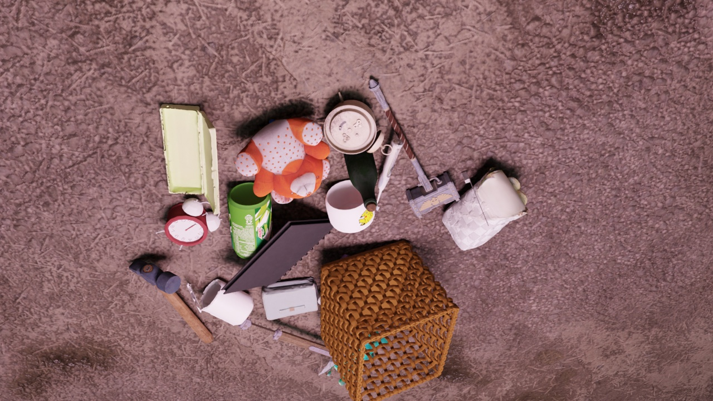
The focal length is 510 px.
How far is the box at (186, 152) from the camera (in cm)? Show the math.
Endpoints: (161, 105), (218, 214)
Physical size ≈ 22.2 cm
Size in the image = √((218 - 161)² + (214 - 105)²) = 123 px
Distance = focal length × physical size / size in the image = 510 × 22.2 / 123 = 92.0 cm
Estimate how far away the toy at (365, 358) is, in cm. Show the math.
Endpoints: (338, 382), (385, 337)
Physical size ≈ 17.6 cm
Size in the image = √((385 - 338)² + (382 - 337)²) = 65 px
Distance = focal length × physical size / size in the image = 510 × 17.6 / 65 = 138.1 cm
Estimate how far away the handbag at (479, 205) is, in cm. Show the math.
Endpoints: (449, 233), (520, 183)
Physical size ≈ 18.1 cm
Size in the image = √((520 - 449)² + (233 - 183)²) = 87 px
Distance = focal length × physical size / size in the image = 510 × 18.1 / 87 = 106.1 cm
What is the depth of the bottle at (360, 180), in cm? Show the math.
Endpoints: (357, 153), (373, 211)
Physical size ≈ 10.8 cm
Size in the image = √((373 - 357)² + (211 - 153)²) = 60 px
Distance = focal length × physical size / size in the image = 510 × 10.8 / 60 = 91.8 cm
